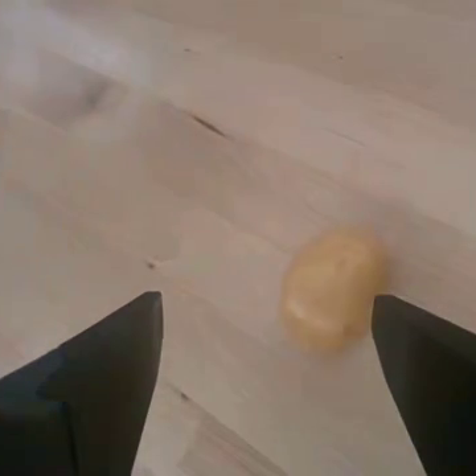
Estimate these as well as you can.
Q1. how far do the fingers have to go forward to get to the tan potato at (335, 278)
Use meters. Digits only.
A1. 0.068

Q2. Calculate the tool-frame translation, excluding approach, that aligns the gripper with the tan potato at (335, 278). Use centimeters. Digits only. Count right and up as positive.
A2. [+3.1, -2.6]

